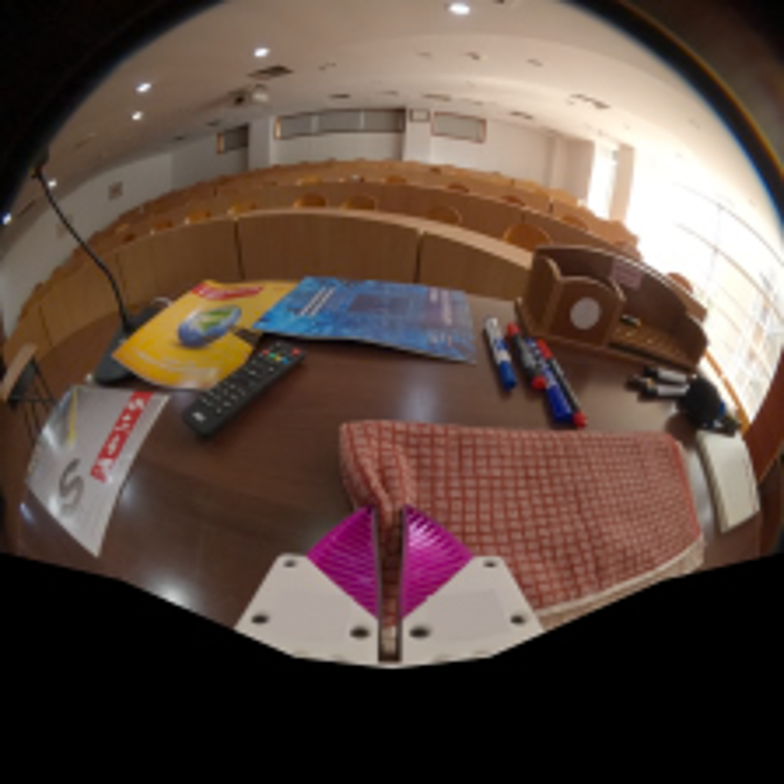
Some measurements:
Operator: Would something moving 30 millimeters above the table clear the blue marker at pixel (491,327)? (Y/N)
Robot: Y
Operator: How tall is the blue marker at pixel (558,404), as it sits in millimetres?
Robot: The blue marker at pixel (558,404) stands 18 millimeters high.
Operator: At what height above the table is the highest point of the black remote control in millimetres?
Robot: The top of the black remote control is 20 millimeters above the table.
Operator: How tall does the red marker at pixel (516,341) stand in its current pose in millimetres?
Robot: The red marker at pixel (516,341) rises 19 millimeters from the table.
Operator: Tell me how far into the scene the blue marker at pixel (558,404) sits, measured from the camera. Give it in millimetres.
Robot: The depth at the blue marker at pixel (558,404) is 290 millimeters.
